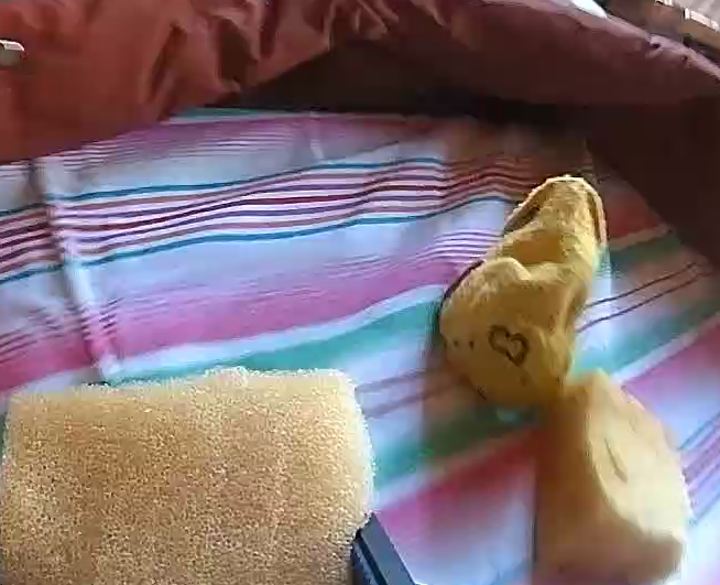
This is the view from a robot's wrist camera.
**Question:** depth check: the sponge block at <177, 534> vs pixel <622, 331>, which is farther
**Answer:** pixel <622, 331>

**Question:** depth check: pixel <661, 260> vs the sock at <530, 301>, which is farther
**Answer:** pixel <661, 260>

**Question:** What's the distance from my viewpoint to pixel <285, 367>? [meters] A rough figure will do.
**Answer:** 0.21 meters

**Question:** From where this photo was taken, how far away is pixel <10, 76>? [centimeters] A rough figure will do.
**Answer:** 19 centimeters

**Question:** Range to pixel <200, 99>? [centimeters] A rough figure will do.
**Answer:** 25 centimeters

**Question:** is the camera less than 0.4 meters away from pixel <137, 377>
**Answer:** yep

